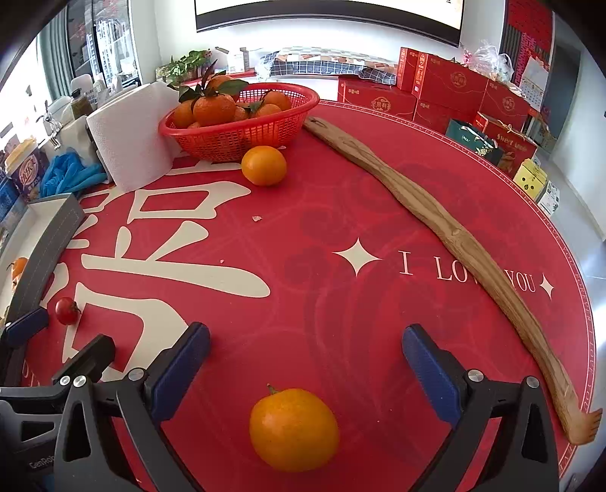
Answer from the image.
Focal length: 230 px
Which is nearest the camera out of point (116, 358) and point (469, 197)?
point (116, 358)
Please compute the straight-line distance between point (413, 197) and the orange near (294, 428). [m]
0.174
What is the direct line distance between the long wooden back scratcher near (455, 242) and point (221, 222) in m?
0.169
Please estimate how far point (322, 111) lies from point (274, 345). [m]
0.327
whether the orange near (294, 428) is farther from the viewer than point (274, 345)
no
